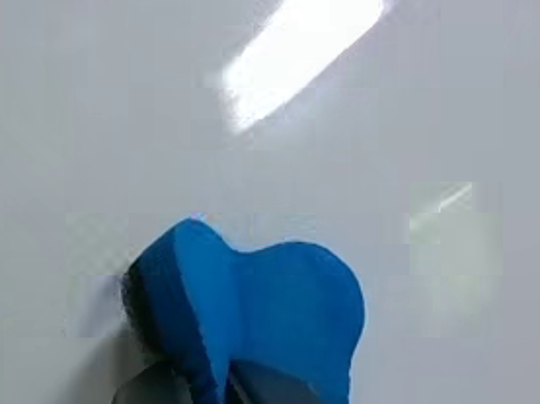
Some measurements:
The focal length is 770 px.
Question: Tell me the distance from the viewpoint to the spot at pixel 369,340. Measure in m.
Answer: Approximately 0.124 metres

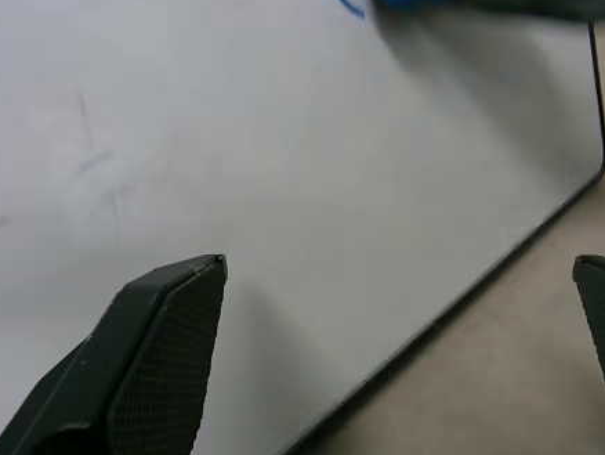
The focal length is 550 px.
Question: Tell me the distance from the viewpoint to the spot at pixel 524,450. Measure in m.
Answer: Approximately 0.130 metres

